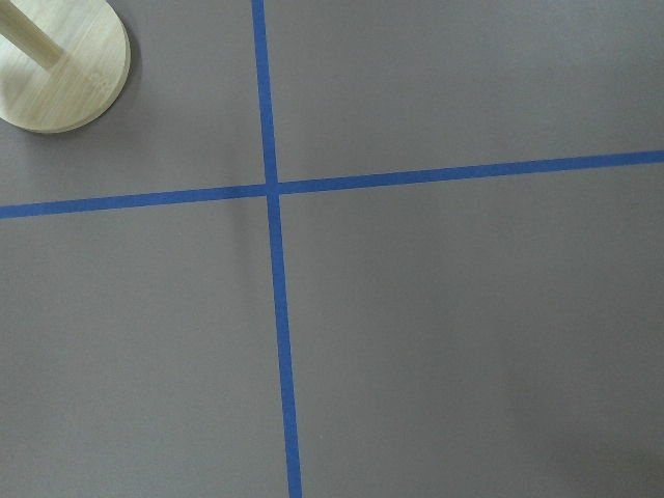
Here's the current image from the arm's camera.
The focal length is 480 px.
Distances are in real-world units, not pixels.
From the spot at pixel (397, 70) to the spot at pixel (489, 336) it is 22.9 centimetres.
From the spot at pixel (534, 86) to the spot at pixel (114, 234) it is 36.4 centimetres.
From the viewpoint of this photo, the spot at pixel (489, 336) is 38.2 centimetres away.
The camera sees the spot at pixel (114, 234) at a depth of 38.9 centimetres.
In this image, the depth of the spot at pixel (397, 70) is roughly 40.0 centimetres.
